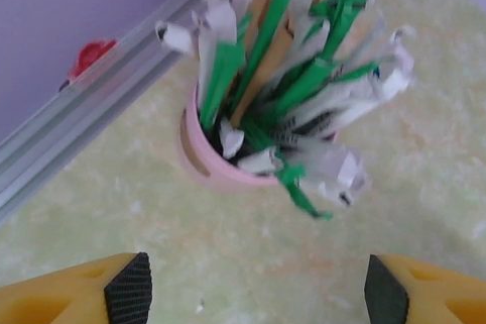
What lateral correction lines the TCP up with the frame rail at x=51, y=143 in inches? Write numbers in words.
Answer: eight inches left
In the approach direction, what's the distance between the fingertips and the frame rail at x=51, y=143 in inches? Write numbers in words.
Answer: ten inches
